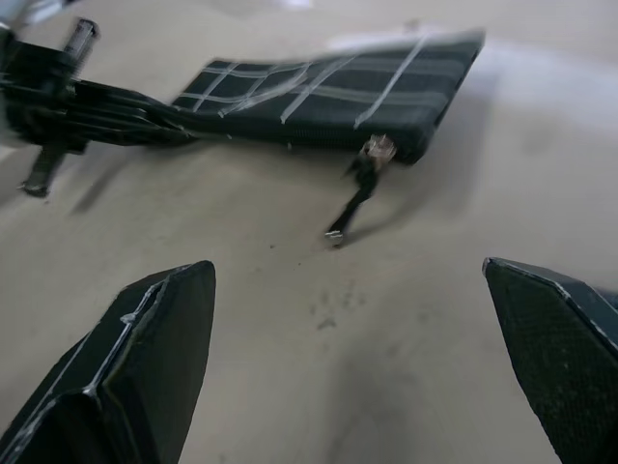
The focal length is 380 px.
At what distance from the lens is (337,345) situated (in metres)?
0.141

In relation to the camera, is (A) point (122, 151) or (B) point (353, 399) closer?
(B) point (353, 399)

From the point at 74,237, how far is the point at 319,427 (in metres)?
0.181

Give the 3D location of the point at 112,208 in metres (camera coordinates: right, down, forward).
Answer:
(-0.116, -0.014, 0.231)

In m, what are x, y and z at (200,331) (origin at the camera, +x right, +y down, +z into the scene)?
(-0.024, 0.023, 0.087)

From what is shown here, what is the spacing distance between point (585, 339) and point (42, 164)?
0.277 m

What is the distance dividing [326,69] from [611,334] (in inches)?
8.07

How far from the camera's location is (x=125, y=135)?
0.250m

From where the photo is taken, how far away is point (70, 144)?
24.8cm

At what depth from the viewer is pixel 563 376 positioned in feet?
0.224

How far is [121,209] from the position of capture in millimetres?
229

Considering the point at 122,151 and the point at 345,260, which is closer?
the point at 345,260

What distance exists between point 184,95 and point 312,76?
4.18 inches

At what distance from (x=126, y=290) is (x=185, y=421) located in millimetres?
29

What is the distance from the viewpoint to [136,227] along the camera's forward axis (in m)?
0.217

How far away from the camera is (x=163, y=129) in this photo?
0.812 ft

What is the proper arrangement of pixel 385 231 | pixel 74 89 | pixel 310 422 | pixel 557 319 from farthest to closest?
1. pixel 74 89
2. pixel 385 231
3. pixel 310 422
4. pixel 557 319

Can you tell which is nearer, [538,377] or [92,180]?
[538,377]

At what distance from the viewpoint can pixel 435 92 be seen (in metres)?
0.177

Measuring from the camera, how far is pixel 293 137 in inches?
7.85

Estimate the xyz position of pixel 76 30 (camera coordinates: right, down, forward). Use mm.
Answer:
(-146, -130, 243)

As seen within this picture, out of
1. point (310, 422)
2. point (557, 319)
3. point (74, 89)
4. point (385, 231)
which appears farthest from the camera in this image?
point (74, 89)
